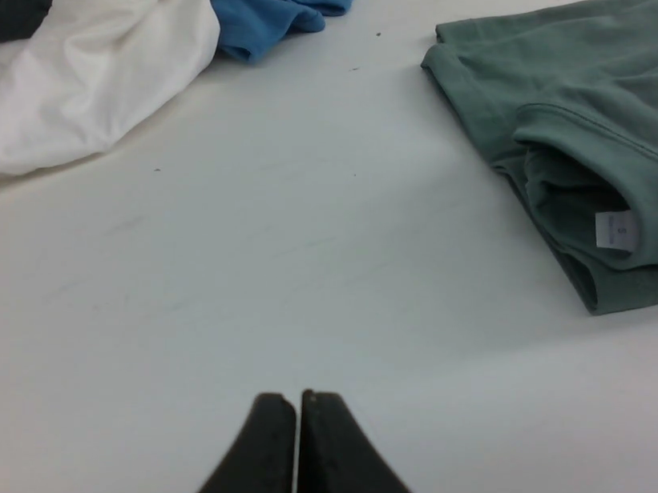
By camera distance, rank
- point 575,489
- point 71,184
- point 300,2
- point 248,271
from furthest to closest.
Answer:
point 300,2 > point 71,184 > point 248,271 > point 575,489

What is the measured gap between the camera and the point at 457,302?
29.8 cm

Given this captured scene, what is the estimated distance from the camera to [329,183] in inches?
14.65

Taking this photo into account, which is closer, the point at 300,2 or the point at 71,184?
the point at 71,184

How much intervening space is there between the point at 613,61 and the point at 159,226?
24.8 centimetres

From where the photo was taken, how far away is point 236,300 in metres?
0.316

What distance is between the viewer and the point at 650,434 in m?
0.242

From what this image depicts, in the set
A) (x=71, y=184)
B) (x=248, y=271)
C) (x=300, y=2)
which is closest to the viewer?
(x=248, y=271)

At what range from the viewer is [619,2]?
0.457 m

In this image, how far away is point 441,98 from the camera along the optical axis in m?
0.418

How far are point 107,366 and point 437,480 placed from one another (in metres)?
0.144

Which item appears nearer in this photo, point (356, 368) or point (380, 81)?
point (356, 368)

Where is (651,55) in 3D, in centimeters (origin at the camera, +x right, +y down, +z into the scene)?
(15.9, -9.4, 37.2)

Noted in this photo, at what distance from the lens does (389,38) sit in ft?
1.590

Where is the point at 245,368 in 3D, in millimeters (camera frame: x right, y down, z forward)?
(-33, 49, 286)

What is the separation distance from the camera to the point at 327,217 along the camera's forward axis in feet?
1.154

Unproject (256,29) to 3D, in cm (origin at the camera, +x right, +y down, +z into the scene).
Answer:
(-4.7, -14.2, 47.5)

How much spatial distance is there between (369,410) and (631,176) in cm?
12.7

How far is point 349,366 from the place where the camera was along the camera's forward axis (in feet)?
0.918

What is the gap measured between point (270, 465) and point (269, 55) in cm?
43.4

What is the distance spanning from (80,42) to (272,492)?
0.411 m

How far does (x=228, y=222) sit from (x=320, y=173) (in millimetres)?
57

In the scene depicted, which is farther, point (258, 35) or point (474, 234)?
point (258, 35)
